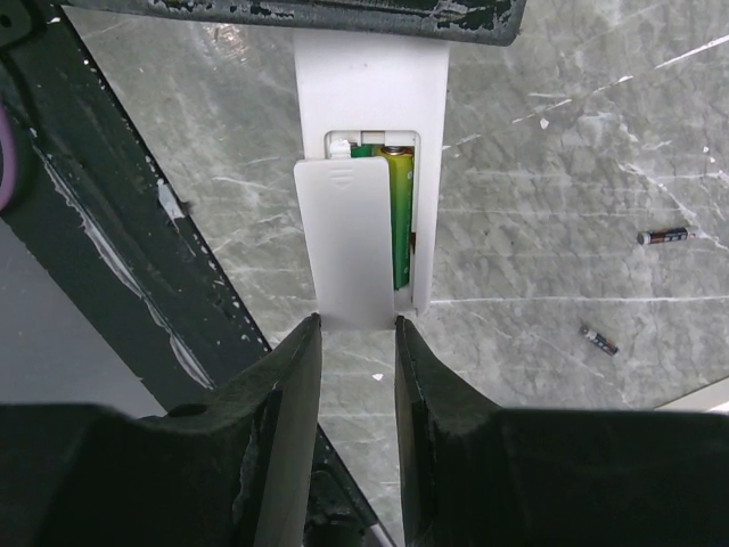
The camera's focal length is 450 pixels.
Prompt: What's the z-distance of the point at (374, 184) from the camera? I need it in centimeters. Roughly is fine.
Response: About 12 centimeters

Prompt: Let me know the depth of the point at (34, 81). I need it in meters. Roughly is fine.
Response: About 0.28 meters

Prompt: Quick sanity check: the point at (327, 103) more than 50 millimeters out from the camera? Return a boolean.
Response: True

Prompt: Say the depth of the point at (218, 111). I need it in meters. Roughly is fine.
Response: About 0.29 meters

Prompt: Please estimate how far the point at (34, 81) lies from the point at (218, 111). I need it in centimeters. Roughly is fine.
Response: About 11 centimeters

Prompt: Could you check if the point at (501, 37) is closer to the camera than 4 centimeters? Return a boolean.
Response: False

